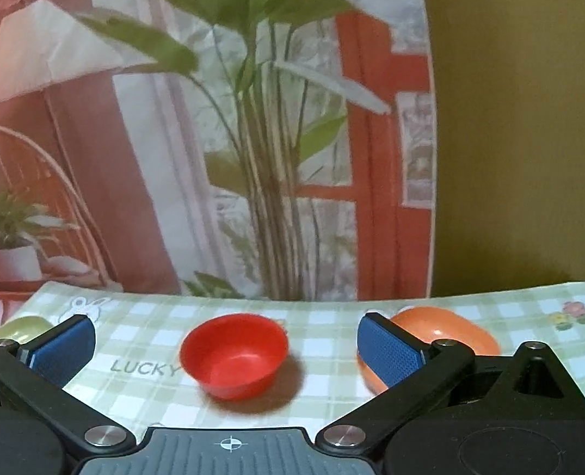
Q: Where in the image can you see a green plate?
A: x=13, y=331
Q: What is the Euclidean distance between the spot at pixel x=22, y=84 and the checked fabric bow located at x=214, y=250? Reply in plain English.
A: I don't see a checked fabric bow.
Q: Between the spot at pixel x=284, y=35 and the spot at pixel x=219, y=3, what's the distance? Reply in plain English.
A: Around 8.5cm, point to point.
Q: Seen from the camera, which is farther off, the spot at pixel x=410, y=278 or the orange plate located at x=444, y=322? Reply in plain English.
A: The spot at pixel x=410, y=278 sits farther back.
